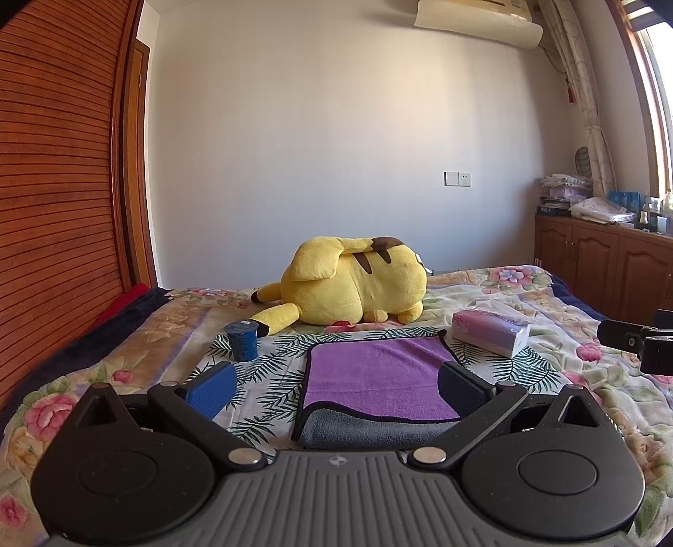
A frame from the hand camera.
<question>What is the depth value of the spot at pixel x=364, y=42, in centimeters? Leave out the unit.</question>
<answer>143.6</answer>
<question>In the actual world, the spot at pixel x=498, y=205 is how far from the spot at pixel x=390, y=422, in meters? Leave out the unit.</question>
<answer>1.768</answer>
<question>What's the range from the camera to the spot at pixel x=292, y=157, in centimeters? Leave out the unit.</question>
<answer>164.3</answer>
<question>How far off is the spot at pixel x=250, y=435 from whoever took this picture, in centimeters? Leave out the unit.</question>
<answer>37.1</answer>
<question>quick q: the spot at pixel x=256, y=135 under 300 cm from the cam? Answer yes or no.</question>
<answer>yes</answer>
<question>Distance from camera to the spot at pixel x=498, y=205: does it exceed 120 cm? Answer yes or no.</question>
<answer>yes</answer>
